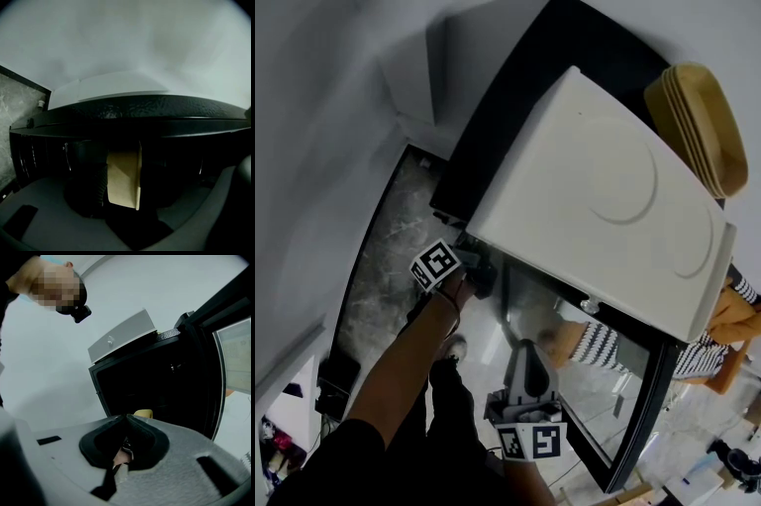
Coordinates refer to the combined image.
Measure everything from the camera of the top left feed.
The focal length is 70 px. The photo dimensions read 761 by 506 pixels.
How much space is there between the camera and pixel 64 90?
392mm

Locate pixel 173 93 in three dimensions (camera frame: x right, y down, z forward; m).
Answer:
(0.271, -0.179, 0.358)

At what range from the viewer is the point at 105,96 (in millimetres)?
384

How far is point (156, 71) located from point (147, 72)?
0.053m

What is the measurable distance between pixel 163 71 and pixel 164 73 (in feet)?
0.049

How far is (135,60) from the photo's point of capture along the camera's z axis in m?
0.311

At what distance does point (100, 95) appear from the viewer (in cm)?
37.7

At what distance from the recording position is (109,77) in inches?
14.94

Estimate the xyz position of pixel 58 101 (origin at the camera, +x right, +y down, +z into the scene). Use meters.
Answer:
(-0.455, -0.169, 0.388)

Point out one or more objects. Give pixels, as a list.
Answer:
- open black fridge (150,110)
- tan container (121,178)

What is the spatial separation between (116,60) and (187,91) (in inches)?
16.97

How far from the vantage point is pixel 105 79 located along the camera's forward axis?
38.1 cm

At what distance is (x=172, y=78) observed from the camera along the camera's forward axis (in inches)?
13.61

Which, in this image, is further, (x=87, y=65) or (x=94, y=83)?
(x=94, y=83)

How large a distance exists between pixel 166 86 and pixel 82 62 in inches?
18.11

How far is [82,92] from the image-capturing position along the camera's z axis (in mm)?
385
